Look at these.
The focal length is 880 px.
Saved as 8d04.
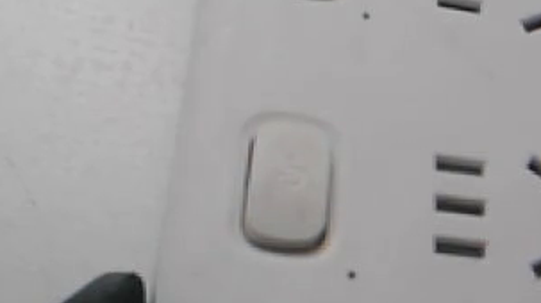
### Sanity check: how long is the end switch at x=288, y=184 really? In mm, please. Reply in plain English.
around 20 millimeters

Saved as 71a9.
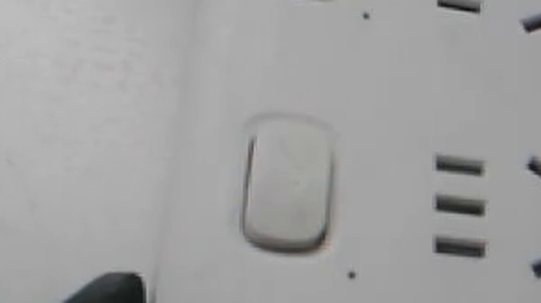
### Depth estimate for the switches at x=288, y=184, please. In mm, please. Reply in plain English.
The depth is 123 millimeters.

